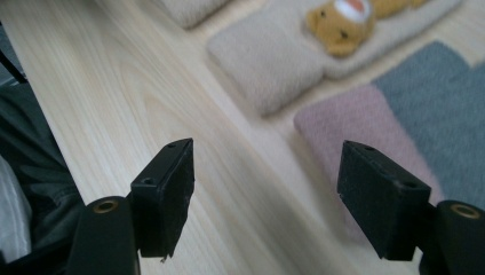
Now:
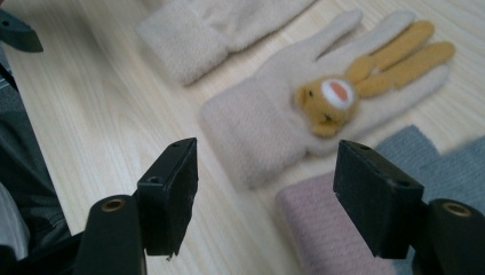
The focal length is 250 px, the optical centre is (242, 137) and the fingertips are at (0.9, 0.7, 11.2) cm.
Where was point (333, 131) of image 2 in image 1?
[351, 48]
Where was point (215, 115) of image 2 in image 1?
[222, 45]
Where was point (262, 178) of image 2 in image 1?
[278, 102]
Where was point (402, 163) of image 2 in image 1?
[428, 77]
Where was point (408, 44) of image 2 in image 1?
out of view
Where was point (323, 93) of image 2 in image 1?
[336, 9]
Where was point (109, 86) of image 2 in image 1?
[108, 37]
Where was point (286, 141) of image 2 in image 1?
[301, 63]
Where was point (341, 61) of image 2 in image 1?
out of view
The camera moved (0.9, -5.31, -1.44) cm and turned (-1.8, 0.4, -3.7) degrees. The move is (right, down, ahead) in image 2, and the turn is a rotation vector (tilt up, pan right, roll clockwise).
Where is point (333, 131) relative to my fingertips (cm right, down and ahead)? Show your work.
Same point in image 1: (351, 48)
Lens distortion: small
Without the rotation = (351, 48) rotated by (1.8, -0.4, 3.7) degrees = (356, 47)
Shift in y = 47 - 131 = -84 px
Pixels from centre = 47 - 137 = -90 px
Depth = (focal length * move down - pixels from centre * move ahead) / shift = (250 * (-5.31) - (-90) * (-1.44)) / (-84) = (-1327.5 - 129.6) / (-84) = -1457.1 / (-84) = 17.3 cm
Right of the camera = (x - centre x) * depth / focal length = (333 - 242) * 17.3 / 250 = 6.3 cm
Down from the camera = (y - centre y) * depth / focal length = (131 - 137) * 17.3 / 250 = -0.4 cm
From the fingertips = (right, down, depth) - fingertips = (6.3, -0.4, 17.3) - (0.9, 0.7, 11.2) = (5.4, -1.1, 6.1) cm
If I closed now, would that point be between the fingertips? no
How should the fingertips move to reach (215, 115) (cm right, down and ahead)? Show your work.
Same point in image 1: (222, 45)
Lens distortion: small
Without the rotation = (222, 45) rotated by (1.8, -0.4, 3.7) degrees = (226, 35)
Shift in y = 35 - 115 = -80 px
Pixels from centre = 35 - 137 = -102 px
Depth = (focal length * move down - pixels from centre * move ahead) / shift = (250 * (-5.31) - (-102) * (-1.44)) / (-80) = (-1327.5 - 146.88) / (-80) = -1474.38 / (-80) = 18.4 cm
Right of the camera = (x - centre x) * depth / focal length = (215 - 242) * 18.4 / 250 = -2.0 cm
Down from the camera = (y - centre y) * depth / focal length = (115 - 137) * 18.4 / 250 = -1.6 cm
From the fingertips = (right, down, depth) - fingertips = (-2.0, -1.6, 18.4) - (0.9, 0.7, 11.2) = (-2.9, -2.3, 7.2) cm
If I closed now, would that point be between the fingertips? no
